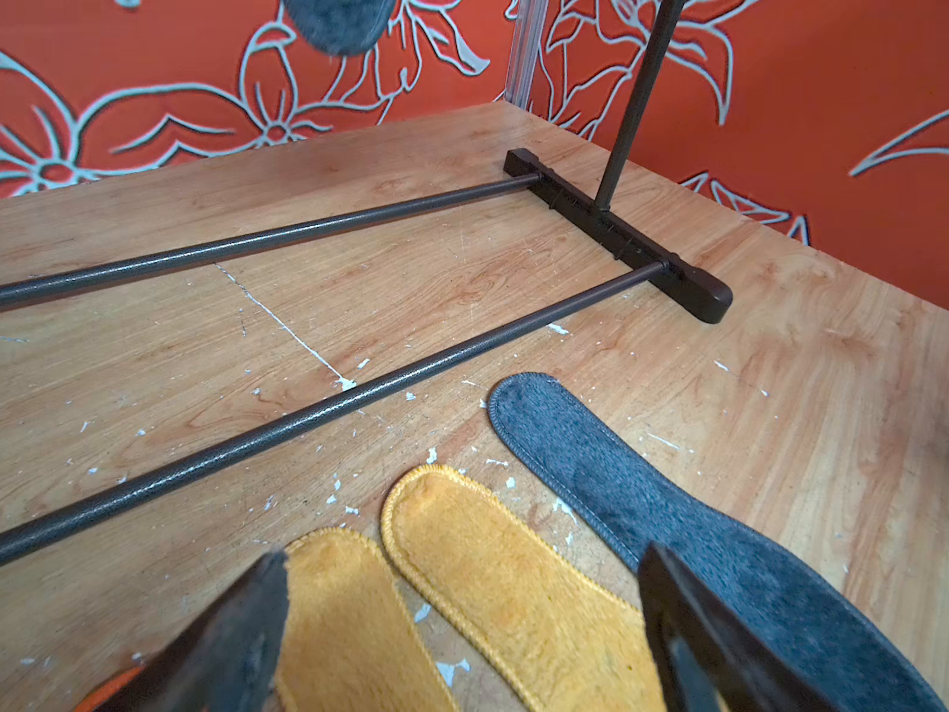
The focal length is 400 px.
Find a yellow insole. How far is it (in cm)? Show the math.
Location: (555, 631)
Edges: (483, 654), (561, 558)
Apparent span = sqrt((561 - 483)**2 + (654 - 558)**2) = 124 px
Actual span ~ 5.8 cm
Depth = focal length * actual span / apparent span = 400 * 5.8 / 124 = 18.7 cm
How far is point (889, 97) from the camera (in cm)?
43.5
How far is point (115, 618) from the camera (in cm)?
17.6
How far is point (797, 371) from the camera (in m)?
0.332
